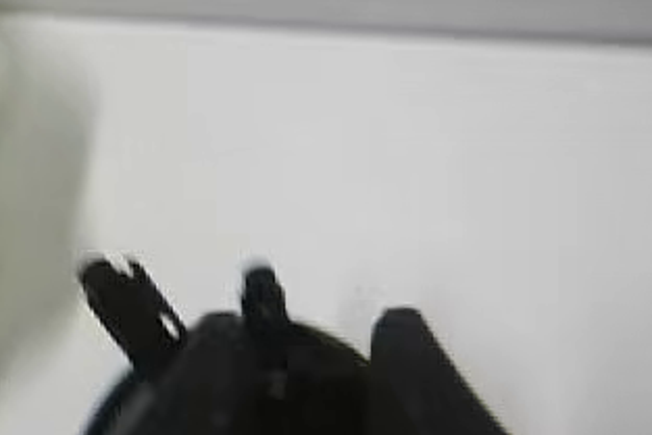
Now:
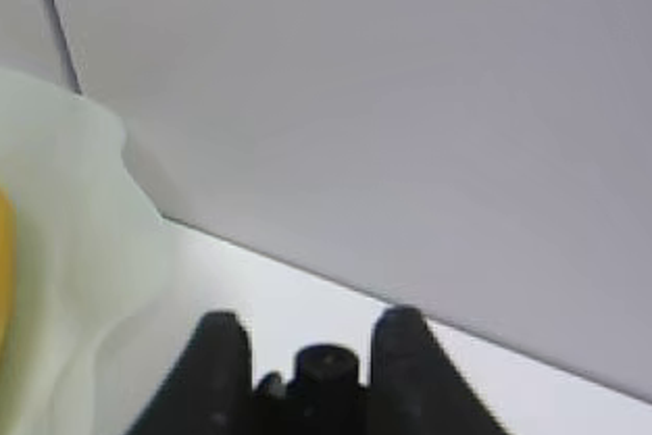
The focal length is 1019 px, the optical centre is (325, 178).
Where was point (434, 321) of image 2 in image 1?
[257, 21]
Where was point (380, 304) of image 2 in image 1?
[208, 23]
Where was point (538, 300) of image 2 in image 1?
out of view
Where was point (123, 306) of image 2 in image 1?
out of view
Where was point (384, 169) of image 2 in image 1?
out of view
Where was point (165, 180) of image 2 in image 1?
out of view
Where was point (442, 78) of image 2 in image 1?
out of view
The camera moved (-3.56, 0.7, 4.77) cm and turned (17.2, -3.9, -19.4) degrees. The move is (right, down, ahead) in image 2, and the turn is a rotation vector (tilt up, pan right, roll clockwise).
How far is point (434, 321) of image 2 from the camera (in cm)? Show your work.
Match in image 1: (257, 21)
Lens distortion: small
Corrected for the turn = (257, 21) rotated by (-17.2, 3.9, 19.4) degrees = (330, 322)
Disparity in x = 330 − 434 = -104 px
Pixels from centre = 330 − 325 = 5 px
Depth = (focal length × move right − pixels from centre × move ahead) / disparity = (1019 × (-3.56) − 5 × 4.77) / (-104) = (-3627.64 − 23.85) / (-104) = -3651.49 / (-104) = 35.1 cm
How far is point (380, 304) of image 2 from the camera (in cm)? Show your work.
Match in image 1: (208, 23)
Lens distortion: small
Corrected for the turn = (208, 23) rotated by (-17.2, 3.9, 19.4) degrees = (284, 307)
Disparity in x = 284 − 380 = -96 px
Pixels from centre = 284 − 325 = -41 px
Depth = (focal length × move right − pixels from centre × move ahead) / disparity = (1019 × (-3.56) − (-41) × 4.77) / (-96) = (-3627.64 − (-195.57)) / (-96) = -3432.07 / (-96) = 35.8 cm
